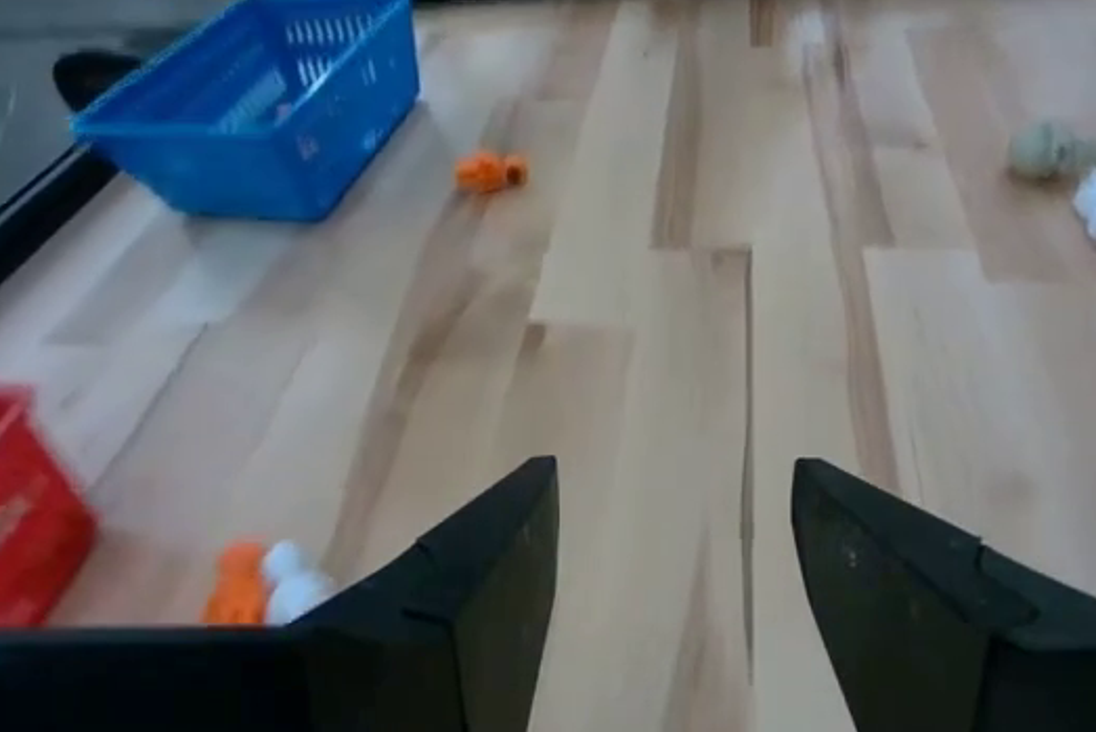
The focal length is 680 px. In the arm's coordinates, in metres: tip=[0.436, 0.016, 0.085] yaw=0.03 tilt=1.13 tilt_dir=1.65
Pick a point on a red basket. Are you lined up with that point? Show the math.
Red basket: at (15, 519)
Where the gripper would land if lowered straight down: (692, 690)
Error right in the picture ~ -0.189 m
Error up in the picture ~ 0.040 m
Picture right, in the arm's axes = (cos(yaw), sin(yaw)) = (cos(0.03), sin(0.03)) = (1.000, 0.030)
Picture up, in the arm's axes = (-sin(yaw), cos(yaw)) = (-0.030, 1.000)
Move = error right * picture right + error up * picture up = -0.189 * (1.000, 0.030) + 0.040 * (-0.030, 1.000) = (-0.190, 0.034) m
New position = tip + move = (0.436, 0.016) + (-0.190, 0.034) = (0.246, 0.050) m
Length of the move = sqrt((-0.190)**2 + 0.034**2) = 0.193 m
Lined up (within 0.02 m)? 0.193 >= 0.02, so no
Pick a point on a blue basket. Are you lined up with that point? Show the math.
Blue basket: at (300, 114)
Where the gripper would land if lowered straight down: (692, 690)
Error right in the picture ~ -0.153 m
Error up in the picture ~ 0.223 m
Picture right, in the arm's axes = (cos(yaw), sin(yaw)) = (cos(0.03), sin(0.03)) = (1.000, 0.030)
Picture up, in the arm's axes = (-sin(yaw), cos(yaw)) = (-0.030, 1.000)
Move = error right * picture right + error up * picture up = -0.153 * (1.000, 0.030) + 0.223 * (-0.030, 1.000) = (-0.160, 0.218) m
New position = tip + move = (0.436, 0.016) + (-0.160, 0.218) = (0.276, 0.234) m
Length of the move = sqrt((-0.160)**2 + 0.218**2) = 0.270 m
Lined up (within 0.02 m)? 0.270 >= 0.02, so no
